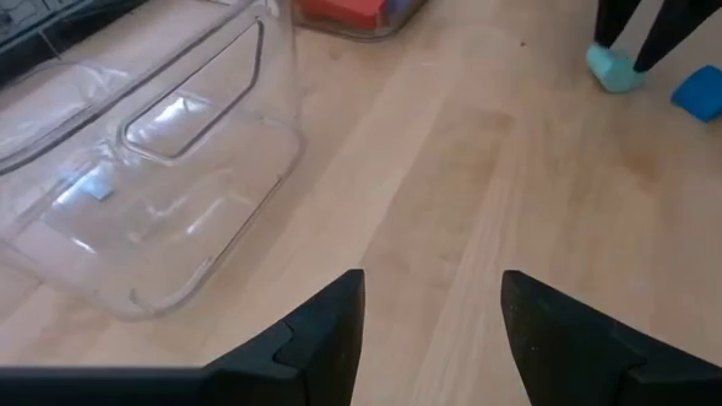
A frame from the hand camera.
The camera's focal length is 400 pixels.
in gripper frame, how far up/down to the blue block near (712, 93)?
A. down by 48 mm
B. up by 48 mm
B.

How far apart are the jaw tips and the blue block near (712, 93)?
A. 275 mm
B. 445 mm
A.

